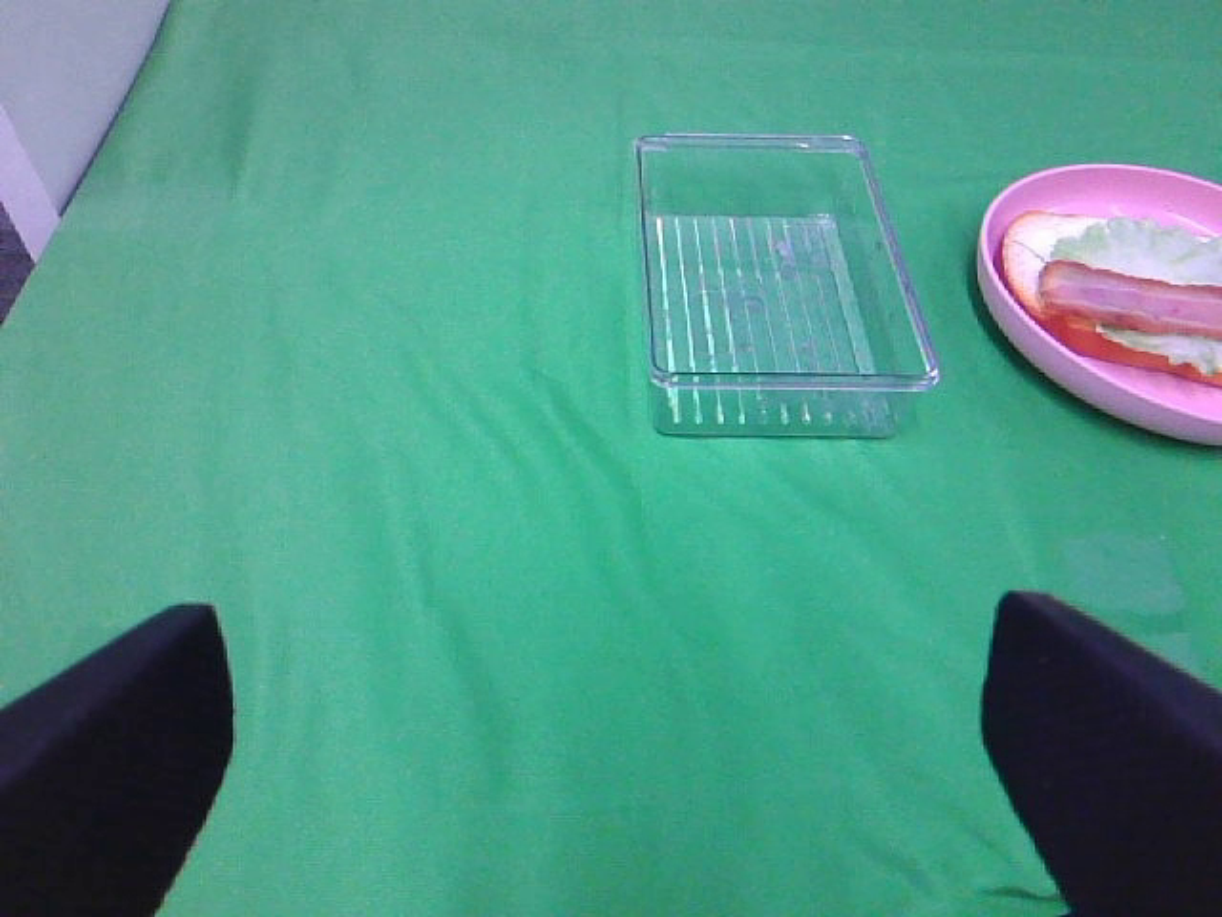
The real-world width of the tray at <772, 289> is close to 14.4 centimetres.
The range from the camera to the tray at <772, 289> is 53.9 centimetres.
